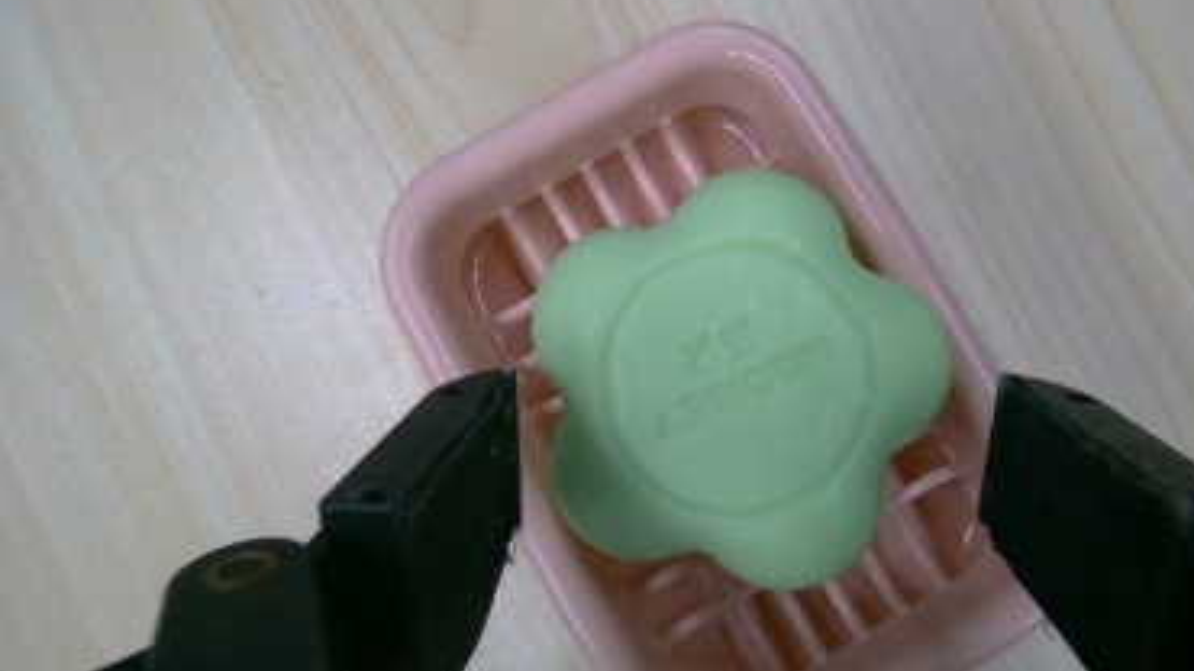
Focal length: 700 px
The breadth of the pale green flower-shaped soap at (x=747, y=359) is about 6 cm.
